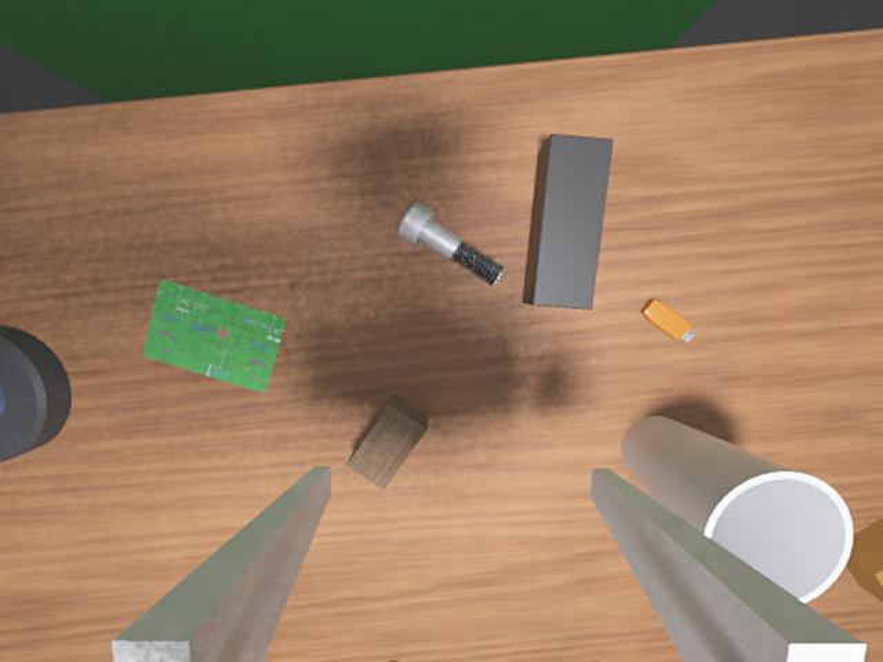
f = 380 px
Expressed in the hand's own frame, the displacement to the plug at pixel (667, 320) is 13.9 cm to the right, 5.7 cm up and 9.7 cm forward.
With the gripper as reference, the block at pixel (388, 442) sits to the left.
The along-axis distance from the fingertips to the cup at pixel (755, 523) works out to 4.2 cm.
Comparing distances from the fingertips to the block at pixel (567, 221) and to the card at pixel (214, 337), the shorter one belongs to the block.
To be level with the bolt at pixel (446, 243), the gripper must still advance 8.6 cm.
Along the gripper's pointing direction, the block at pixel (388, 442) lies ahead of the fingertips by 7.9 cm.
